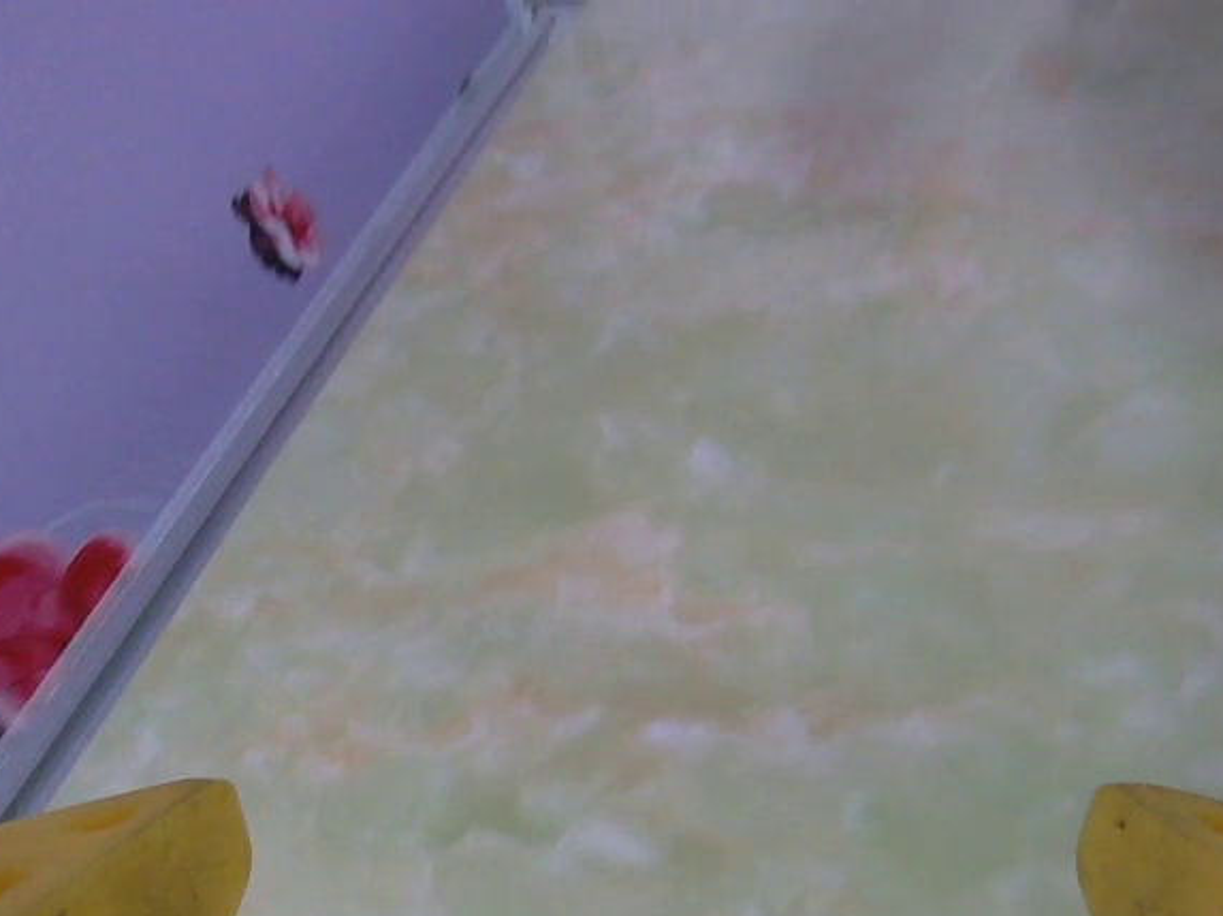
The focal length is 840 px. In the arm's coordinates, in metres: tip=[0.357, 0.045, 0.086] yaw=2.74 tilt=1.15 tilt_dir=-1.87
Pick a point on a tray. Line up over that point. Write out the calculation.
Tray: pixel (150, 351)
Where the gripper would land: (750, 903)
Gap right in the image ≈ -0.205 m
Gap up in the image ≈ 0.187 m
Image right, in the arm's axes = (cos(yaw), sin(yaw)) = (cos(2.74), sin(2.74)) = (-0.920, 0.391)
Image up, in the arm's axes = (-sin(yaw), cos(yaw)) = (-0.391, -0.920)
Move = gap right · image right + gap up · image up = -0.205 · (-0.920, 0.391) + 0.187 · (-0.391, -0.920) = (0.115, -0.252) m
Target = tip + move = (0.357, 0.045) + (0.115, -0.252) = (0.472, -0.207) m
Distance to move = √(0.115² + (-0.252)²) = 0.277 m
Lined up to begin with (within 0.02 m)? 0.277 ≥ 0.02, so no
